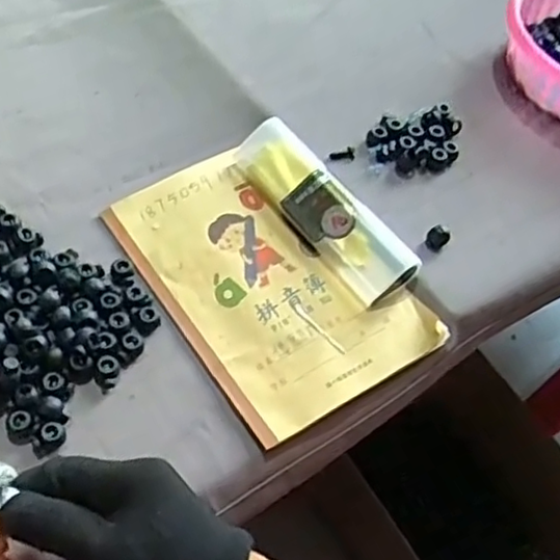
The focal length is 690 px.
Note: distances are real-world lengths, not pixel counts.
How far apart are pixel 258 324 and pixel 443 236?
5.73 inches

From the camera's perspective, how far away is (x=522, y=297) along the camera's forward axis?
0.494m

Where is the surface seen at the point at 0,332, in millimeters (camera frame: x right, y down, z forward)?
(-163, 31, 393)

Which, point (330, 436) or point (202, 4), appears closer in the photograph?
point (330, 436)

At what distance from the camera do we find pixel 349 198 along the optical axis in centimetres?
48.8

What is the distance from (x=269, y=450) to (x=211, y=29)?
38.7cm

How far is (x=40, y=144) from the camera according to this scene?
523 millimetres

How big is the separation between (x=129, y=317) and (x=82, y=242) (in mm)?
71

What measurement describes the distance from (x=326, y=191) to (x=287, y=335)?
107mm

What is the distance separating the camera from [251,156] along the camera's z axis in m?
0.517

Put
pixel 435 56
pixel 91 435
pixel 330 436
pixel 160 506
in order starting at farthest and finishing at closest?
pixel 435 56, pixel 330 436, pixel 91 435, pixel 160 506

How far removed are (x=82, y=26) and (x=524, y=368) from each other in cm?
89.9

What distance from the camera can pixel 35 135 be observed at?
0.528 metres

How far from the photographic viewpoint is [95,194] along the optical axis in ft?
1.651

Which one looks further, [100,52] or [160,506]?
[100,52]

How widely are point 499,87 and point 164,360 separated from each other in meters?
0.389

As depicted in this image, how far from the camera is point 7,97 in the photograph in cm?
54.7

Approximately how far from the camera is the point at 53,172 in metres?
0.510

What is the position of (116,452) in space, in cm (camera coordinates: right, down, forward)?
(-9.4, 10.0, 38.8)

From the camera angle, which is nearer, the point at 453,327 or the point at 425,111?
the point at 453,327

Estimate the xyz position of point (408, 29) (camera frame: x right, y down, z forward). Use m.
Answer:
(0.113, -0.222, 0.655)

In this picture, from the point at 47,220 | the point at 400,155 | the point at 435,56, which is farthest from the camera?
the point at 435,56

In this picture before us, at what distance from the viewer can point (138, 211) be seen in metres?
0.492
